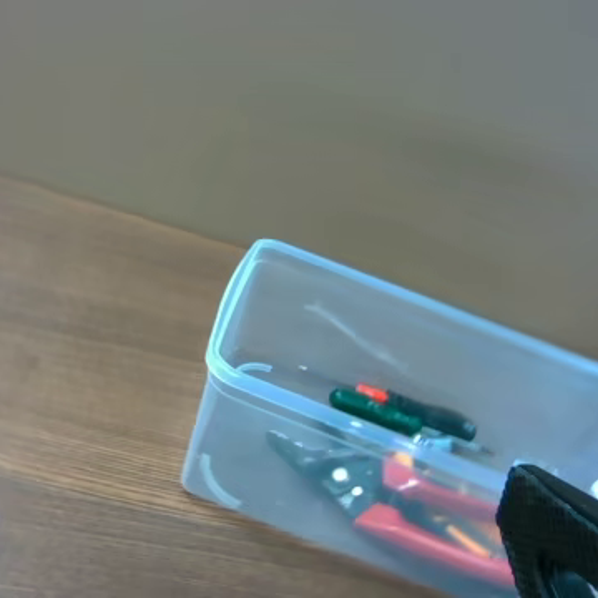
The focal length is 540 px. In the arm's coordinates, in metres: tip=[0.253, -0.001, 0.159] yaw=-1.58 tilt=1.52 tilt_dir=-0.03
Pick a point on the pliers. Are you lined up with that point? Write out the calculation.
Pliers: pixel (421, 515)
Going straight down, the gripper lands: below the picture
Offset right in the picture ~ 0.143 m
Offset up in the picture ~ 0.131 m
Picture right, in the arm's axes = (cos(yaw), sin(yaw)) = (cos(-1.58), sin(-1.58)) = (-0.009, -1.000)
Picture up, in the arm's axes = (-sin(yaw), cos(yaw)) = (1.000, -0.009)
Move = offset right * picture right + offset up * picture up = 0.143 * (-0.009, -1.000) + 0.131 * (1.000, -0.009) = (0.130, -0.144) m
Goal = tip + move = (0.253, -0.001) + (0.130, -0.144) = (0.383, -0.145) m
Distance to move = sqrt(0.130**2 + (-0.144)**2) = 0.194 m
Lined up (within 0.02 m)? 0.194 >= 0.02, so no
